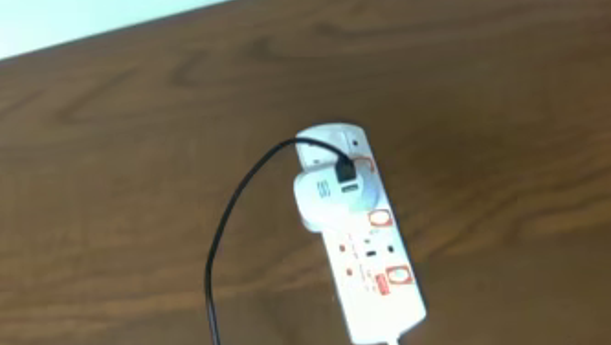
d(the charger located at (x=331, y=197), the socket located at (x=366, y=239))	5.1 cm
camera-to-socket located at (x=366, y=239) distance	53.8 cm
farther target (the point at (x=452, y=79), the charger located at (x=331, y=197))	the point at (x=452, y=79)
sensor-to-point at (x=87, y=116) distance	63.8 cm
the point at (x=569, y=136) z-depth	60.7 cm
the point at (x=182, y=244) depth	56.5 cm
